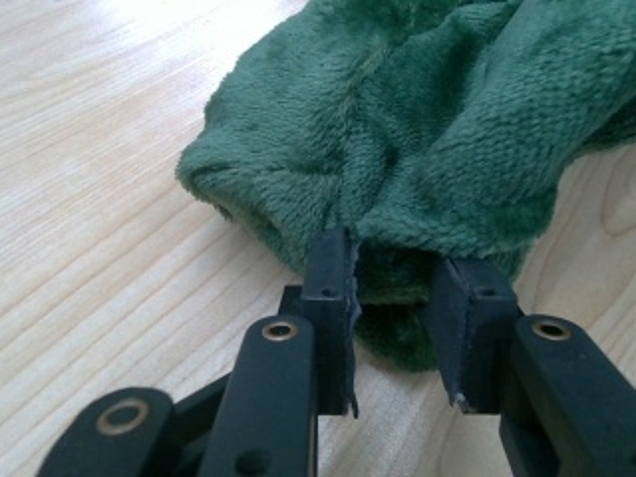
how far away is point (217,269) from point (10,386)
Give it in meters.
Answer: It comes to 0.066 meters.
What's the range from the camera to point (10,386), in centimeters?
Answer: That's 12.9 centimeters.
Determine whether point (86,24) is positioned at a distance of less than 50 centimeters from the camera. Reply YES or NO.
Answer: YES.
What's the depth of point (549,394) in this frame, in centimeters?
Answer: Roughly 5.6 centimeters from the viewpoint.
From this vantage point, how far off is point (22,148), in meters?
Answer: Its depth is about 0.179 meters.
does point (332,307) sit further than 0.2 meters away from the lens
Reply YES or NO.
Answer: NO.
